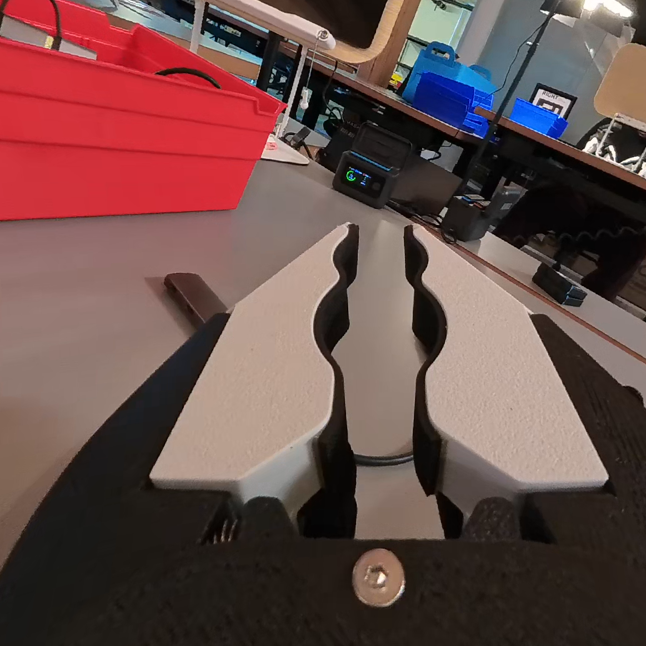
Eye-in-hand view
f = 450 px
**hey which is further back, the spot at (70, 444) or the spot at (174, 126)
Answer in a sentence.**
Of the pair the spot at (70, 444) and the spot at (174, 126), the one farther out is the spot at (174, 126).

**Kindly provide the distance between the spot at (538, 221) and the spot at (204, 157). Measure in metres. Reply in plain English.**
Straight-line distance, the spot at (538, 221) to the spot at (204, 157): 2.106 m.

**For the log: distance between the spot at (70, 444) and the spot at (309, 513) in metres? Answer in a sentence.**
The straight-line distance between the spot at (70, 444) and the spot at (309, 513) is 0.090 m.

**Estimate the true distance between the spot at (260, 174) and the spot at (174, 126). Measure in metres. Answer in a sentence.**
In the real scene, the spot at (260, 174) and the spot at (174, 126) are separated by 0.222 m, point to point.

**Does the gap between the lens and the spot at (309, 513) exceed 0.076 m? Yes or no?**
Yes.

